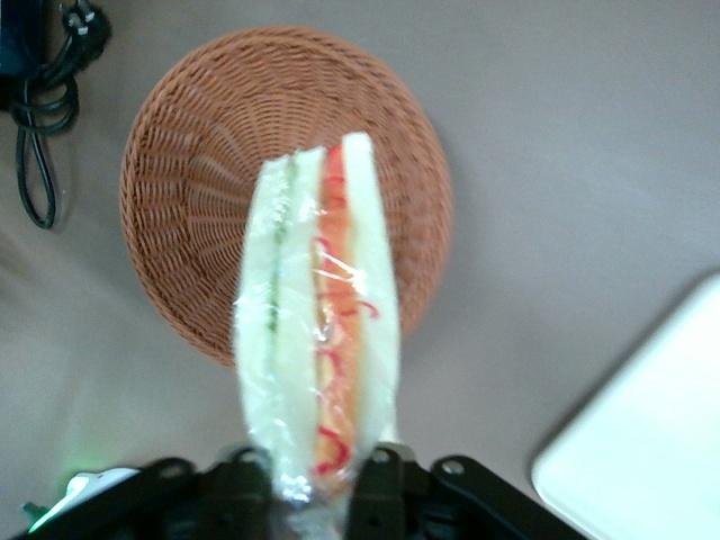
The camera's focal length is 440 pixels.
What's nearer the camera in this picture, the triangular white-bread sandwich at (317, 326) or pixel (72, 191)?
The triangular white-bread sandwich at (317, 326), by the look of it.
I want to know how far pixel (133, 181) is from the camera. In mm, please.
About 383 millimetres from the camera.
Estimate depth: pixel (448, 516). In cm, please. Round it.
Approximately 10 centimetres.
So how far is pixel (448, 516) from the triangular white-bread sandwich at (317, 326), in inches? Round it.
Approximately 2 inches.
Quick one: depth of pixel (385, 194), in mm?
Pixel (385, 194) sits about 373 millimetres away.
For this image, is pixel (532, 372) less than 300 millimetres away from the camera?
nope
